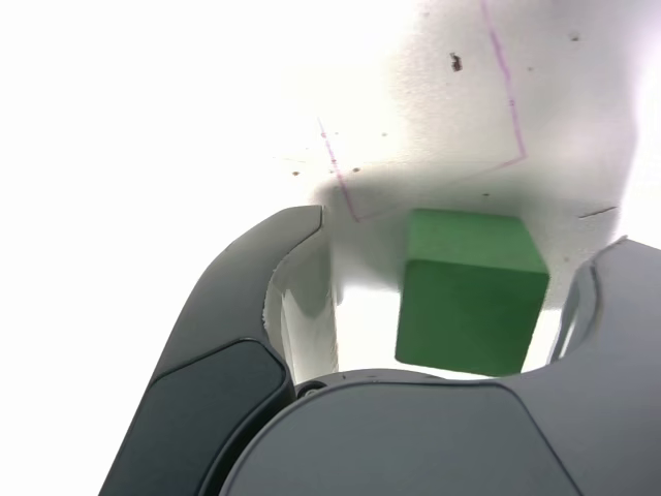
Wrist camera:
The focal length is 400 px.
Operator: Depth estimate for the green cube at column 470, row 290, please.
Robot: 11.7 centimetres
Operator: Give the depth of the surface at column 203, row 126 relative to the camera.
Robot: 15.2 centimetres
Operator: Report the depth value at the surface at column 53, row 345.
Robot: 23.0 centimetres
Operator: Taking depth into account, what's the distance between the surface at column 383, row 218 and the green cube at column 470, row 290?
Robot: 4.9 centimetres
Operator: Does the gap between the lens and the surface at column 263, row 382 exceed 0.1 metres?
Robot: No
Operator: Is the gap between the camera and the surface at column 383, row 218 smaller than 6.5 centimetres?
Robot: No
